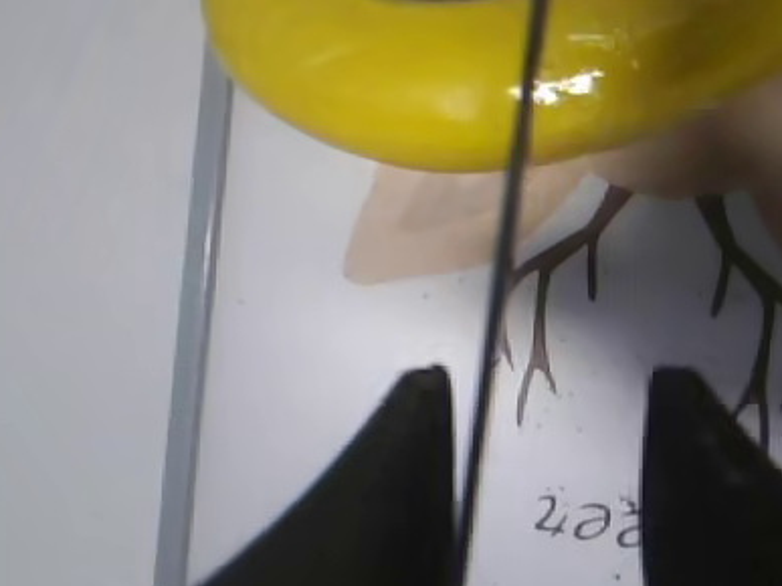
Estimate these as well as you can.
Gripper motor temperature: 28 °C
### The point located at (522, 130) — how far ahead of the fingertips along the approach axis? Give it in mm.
78 millimetres.

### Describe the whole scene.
A glossy, rounded yellow object sits at the top of the view, over a white surface printed with brown branching shapes and a pale tan shape. A thin dark line runs down the middle, and two dark gripper fingers reach in from the bottom. A grey strip runs along the left side of the printed surface.

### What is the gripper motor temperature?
28 °C

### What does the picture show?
It shows a close, slightly blurry view of a shiny yellow object and a robot's dark gripper fingers over a white surface with a printed drawing and some writing.

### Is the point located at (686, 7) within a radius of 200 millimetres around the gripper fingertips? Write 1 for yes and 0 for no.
1

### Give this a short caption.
Gripper over a printed white surface

